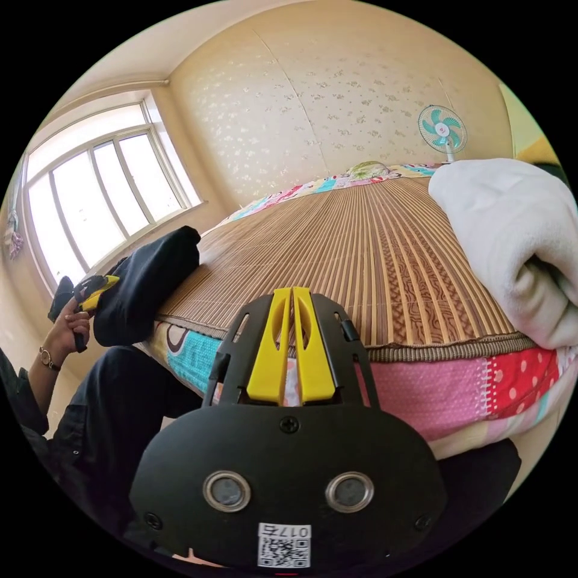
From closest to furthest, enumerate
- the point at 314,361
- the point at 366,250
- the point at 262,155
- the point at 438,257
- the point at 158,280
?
the point at 314,361
the point at 438,257
the point at 366,250
the point at 158,280
the point at 262,155

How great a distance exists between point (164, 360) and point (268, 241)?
1.033ft

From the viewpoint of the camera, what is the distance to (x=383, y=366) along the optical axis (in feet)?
0.310

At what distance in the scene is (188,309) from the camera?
243mm

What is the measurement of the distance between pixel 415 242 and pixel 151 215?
2175mm

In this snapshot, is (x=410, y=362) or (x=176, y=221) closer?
(x=410, y=362)

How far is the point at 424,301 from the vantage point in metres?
0.112

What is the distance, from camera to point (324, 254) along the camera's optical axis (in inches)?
9.24

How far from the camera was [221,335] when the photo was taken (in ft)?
0.561

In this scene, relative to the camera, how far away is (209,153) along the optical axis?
4.880 ft

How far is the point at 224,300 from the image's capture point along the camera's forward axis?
0.225 m

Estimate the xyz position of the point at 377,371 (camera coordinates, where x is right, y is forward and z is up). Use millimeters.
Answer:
(57, 95, -50)

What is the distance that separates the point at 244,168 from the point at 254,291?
2.011 metres

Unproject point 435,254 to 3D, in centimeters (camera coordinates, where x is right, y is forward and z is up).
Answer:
(16.6, 14.6, 4.7)

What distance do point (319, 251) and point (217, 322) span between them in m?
0.174

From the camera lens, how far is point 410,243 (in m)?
0.180

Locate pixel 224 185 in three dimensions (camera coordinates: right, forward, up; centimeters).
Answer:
(-83.4, 178.5, 138.9)

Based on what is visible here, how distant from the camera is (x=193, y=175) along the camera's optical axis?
1.553m

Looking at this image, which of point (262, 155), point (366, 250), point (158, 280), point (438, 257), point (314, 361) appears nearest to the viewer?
point (314, 361)

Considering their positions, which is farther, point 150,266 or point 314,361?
point 150,266

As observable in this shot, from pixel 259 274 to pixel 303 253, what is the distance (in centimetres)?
7.6

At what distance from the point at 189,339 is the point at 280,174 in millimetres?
1873

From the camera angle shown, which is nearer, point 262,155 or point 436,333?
point 436,333
